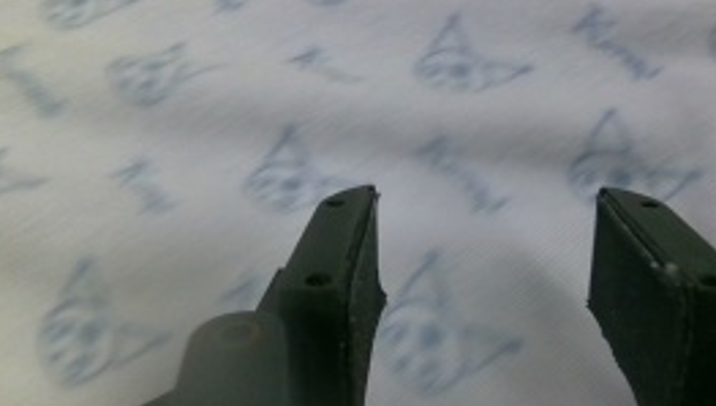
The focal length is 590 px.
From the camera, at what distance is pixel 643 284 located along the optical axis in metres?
0.078

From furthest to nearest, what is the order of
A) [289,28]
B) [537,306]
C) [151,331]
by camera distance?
[289,28] > [151,331] > [537,306]

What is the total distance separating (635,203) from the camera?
0.090 meters

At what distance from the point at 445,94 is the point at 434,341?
0.070 metres

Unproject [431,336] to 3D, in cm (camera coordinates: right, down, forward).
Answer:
(1.7, 3.0, 13.3)

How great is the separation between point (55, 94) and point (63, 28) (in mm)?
27

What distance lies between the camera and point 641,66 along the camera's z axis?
0.155 metres

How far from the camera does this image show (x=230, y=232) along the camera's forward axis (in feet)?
0.534

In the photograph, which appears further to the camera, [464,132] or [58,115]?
[58,115]

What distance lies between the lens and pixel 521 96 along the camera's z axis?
158mm

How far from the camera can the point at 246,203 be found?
16.7 cm

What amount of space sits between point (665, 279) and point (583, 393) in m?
0.047

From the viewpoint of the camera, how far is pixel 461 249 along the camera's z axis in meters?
0.145

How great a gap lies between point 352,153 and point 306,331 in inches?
3.78

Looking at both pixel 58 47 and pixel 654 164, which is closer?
pixel 654 164

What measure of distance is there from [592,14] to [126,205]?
143 mm

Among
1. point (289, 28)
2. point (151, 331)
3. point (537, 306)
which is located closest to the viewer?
point (537, 306)

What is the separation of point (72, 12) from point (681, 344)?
0.212 meters

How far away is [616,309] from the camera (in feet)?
0.289

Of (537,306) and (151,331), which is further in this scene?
(151,331)

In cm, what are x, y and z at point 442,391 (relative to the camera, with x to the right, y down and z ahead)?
(1.9, 4.3, 13.3)

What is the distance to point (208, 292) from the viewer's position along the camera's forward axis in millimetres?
155

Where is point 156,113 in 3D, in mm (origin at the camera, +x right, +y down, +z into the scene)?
(-59, -27, 185)
